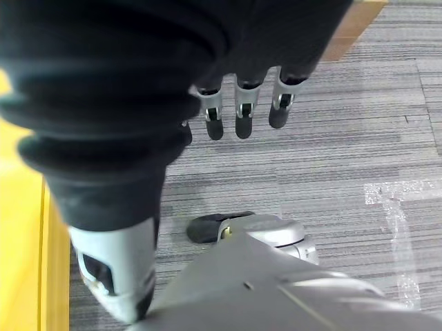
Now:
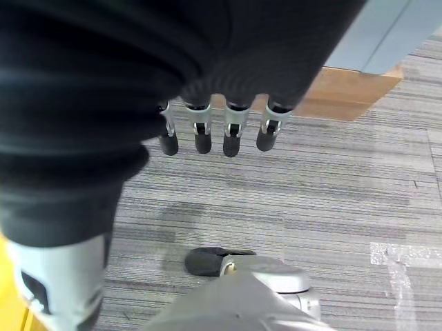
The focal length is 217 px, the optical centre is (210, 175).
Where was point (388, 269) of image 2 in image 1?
[383, 206]
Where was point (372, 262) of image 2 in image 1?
[367, 202]
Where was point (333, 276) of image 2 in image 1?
[330, 221]
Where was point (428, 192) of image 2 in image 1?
[419, 125]
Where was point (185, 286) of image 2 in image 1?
[191, 253]
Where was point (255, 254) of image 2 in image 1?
[253, 213]
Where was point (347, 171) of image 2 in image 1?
[335, 116]
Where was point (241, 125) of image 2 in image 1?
moved
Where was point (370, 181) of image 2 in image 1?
[360, 122]
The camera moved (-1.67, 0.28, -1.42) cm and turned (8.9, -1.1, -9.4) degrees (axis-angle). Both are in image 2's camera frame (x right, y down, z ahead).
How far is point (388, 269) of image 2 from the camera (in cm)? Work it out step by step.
In image 1: (383, 206)
Lens distortion: small
With the camera's turn undone = (383, 206) rotated by (-8.9, 1.1, 9.4) degrees = (387, 273)
Shift in y = 273 - 269 = 4 px, too small to triangulate
Estimated depth ~ 57.1 cm
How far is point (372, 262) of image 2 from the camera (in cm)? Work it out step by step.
In image 1: (367, 202)
Lens distortion: small
With the camera's turn undone = (367, 202) rotated by (-8.9, 1.1, 9.4) degrees = (370, 265)
Shift in y = 265 - 262 = 3 px, too small to triangulate
Estimated depth ~ 57.4 cm
